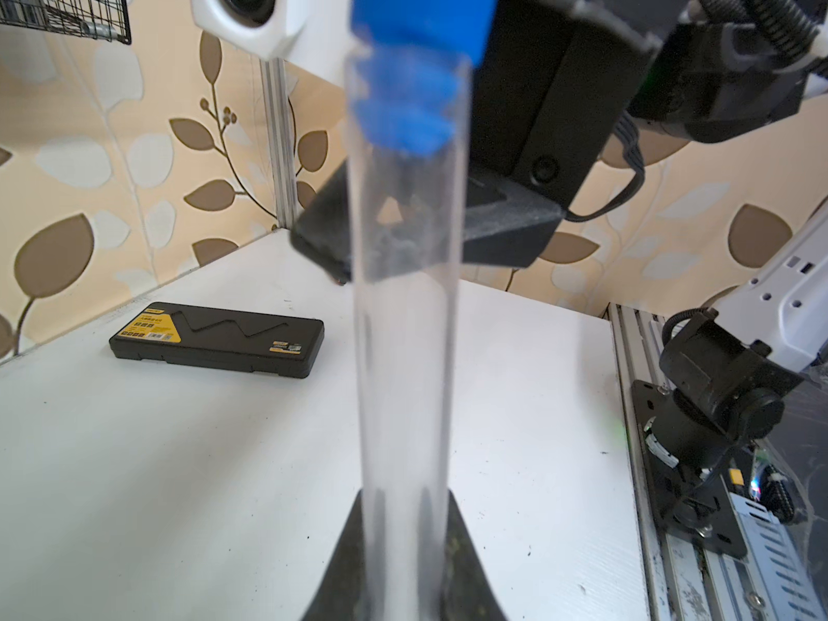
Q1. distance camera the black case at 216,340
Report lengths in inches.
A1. 17.2 in

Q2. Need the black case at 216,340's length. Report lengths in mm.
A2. 250 mm

